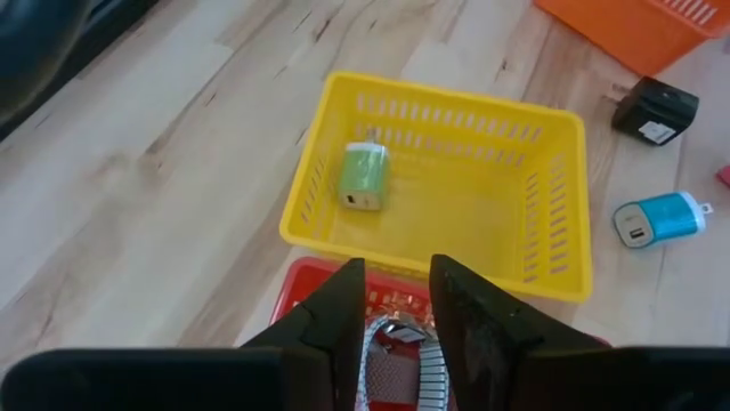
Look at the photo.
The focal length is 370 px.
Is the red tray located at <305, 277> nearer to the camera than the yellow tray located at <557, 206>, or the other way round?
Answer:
The red tray
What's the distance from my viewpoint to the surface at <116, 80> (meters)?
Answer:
0.289 m
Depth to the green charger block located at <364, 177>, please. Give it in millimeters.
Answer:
223 mm
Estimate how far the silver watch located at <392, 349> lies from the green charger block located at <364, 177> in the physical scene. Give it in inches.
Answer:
3.9 in
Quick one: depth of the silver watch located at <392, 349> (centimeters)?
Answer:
19.7 cm
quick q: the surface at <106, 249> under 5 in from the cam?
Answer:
No
